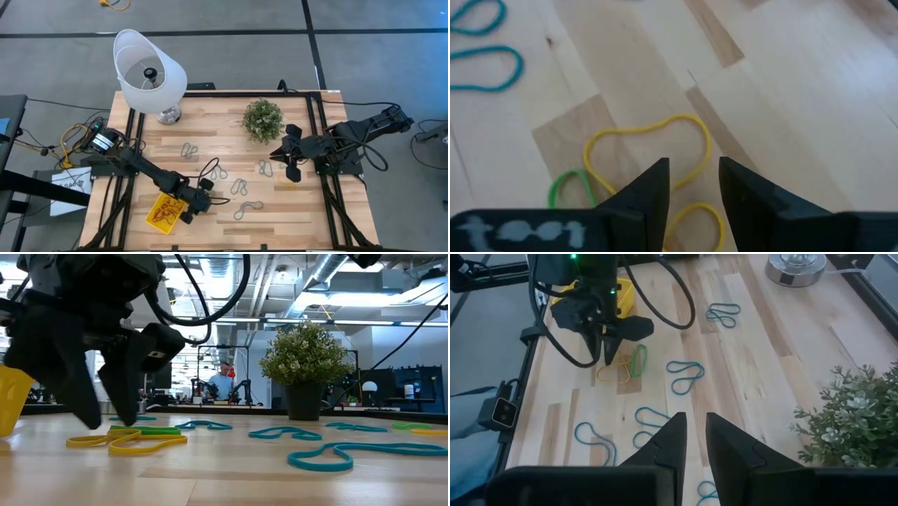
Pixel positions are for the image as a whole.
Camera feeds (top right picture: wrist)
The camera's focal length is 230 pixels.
the point at column 522, row 111 camera range (inches):
6
the point at column 571, row 76 range from camera (inches):
6
the point at column 537, row 132 z-depth (inches):
5
the point at column 742, row 21 vs the point at column 612, row 187 nearer:
point at column 612, row 187
camera proximity the point at column 610, row 200 vs the point at column 743, row 130:
point at column 610, row 200
